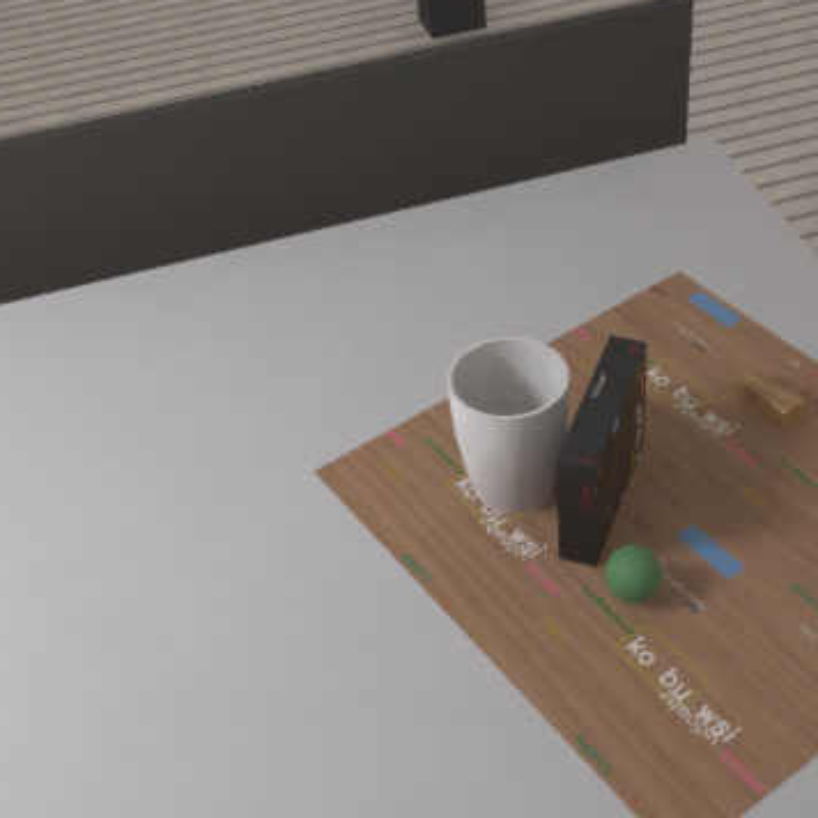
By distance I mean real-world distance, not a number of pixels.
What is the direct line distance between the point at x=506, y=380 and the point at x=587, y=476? About 137 millimetres
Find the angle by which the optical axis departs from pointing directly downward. About 47°
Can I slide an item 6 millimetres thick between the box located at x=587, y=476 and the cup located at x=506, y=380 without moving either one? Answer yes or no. Yes
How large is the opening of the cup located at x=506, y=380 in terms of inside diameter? About 82 millimetres
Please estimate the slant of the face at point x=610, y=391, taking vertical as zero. About 89°
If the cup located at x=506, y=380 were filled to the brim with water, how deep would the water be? About 108 millimetres
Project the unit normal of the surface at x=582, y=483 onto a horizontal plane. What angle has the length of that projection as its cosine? About 0°
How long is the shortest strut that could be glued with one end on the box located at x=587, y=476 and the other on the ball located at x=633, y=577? About 13 millimetres
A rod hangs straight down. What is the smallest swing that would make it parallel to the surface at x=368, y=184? About 0°
